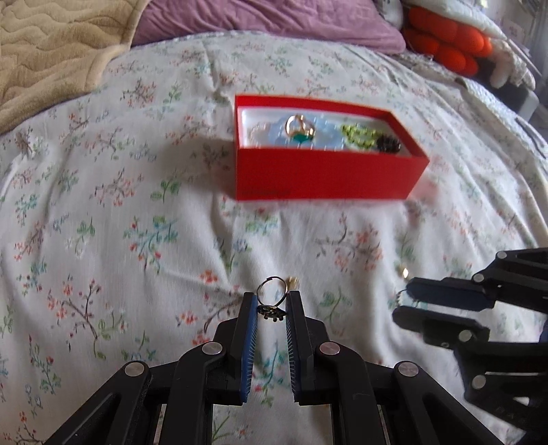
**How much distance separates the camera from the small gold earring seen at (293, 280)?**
18.0 centimeters

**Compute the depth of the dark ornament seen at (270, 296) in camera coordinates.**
16.9 centimeters

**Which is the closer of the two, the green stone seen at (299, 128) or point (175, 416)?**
point (175, 416)

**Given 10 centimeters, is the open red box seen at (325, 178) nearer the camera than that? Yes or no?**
no

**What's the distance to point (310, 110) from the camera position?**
24.7 centimeters

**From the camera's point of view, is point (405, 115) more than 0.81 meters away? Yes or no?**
no

